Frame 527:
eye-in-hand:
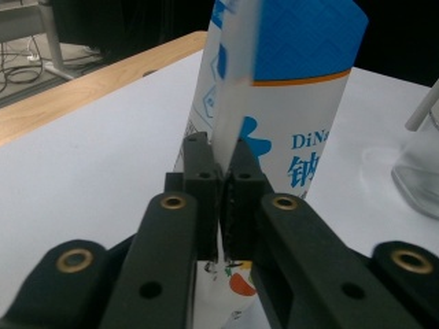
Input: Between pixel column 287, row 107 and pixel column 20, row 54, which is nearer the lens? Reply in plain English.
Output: Pixel column 287, row 107, by the look of it.
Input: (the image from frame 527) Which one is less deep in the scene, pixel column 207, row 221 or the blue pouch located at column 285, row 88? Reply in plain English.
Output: Pixel column 207, row 221 sits closer.
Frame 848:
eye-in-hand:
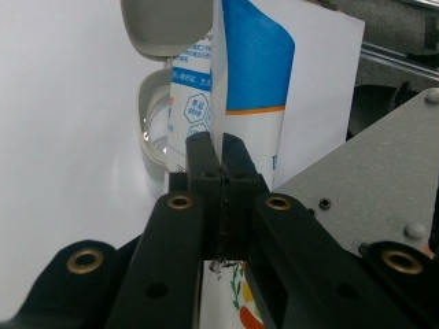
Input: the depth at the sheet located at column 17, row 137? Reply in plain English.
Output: 27.3 centimeters, roughly.
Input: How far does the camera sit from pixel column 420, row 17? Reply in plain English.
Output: About 135.0 centimeters from the camera.
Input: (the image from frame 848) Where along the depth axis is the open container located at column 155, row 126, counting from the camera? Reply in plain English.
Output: Roughly 20.5 centimeters from the viewpoint.
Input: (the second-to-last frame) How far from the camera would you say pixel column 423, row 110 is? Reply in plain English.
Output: Maybe 30.4 centimeters.
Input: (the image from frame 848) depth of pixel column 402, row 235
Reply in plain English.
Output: Approximately 14.7 centimeters.
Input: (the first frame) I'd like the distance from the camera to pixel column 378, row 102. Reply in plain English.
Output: Around 41.9 centimeters.
